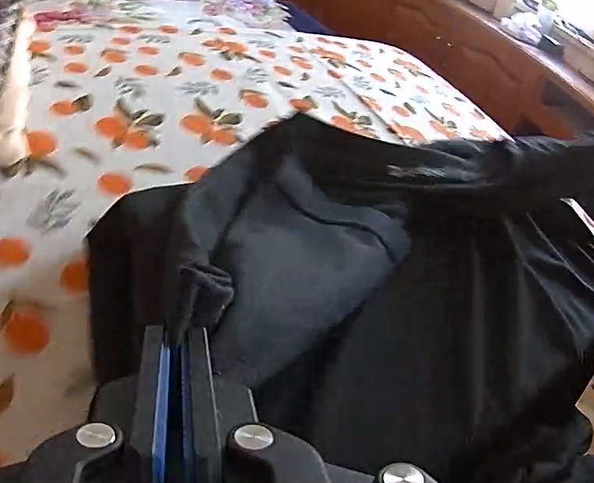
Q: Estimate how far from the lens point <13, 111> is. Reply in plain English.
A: Seen from the camera, point <13, 111> lies at a depth of 24.1 cm.
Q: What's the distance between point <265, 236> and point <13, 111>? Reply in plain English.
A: In the real scene, point <265, 236> and point <13, 111> are separated by 18.8 cm, point to point.
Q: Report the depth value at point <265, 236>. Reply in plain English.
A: In camera coordinates, point <265, 236> has a depth of 16.4 cm.
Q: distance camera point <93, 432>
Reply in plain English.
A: Point <93, 432> has a depth from the camera of 7.1 cm.
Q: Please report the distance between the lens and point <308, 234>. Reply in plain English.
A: The camera is separated from point <308, 234> by 17.0 cm.
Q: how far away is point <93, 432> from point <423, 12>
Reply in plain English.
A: The segment joining point <423, 12> and point <93, 432> has a length of 173.9 cm.
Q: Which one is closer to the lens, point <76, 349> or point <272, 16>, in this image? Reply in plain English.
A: From the camera's viewpoint, the closer of point <76, 349> and point <272, 16> is point <76, 349>.
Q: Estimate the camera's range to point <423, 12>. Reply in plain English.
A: The z-distance from the camera to point <423, 12> is 151.9 cm.
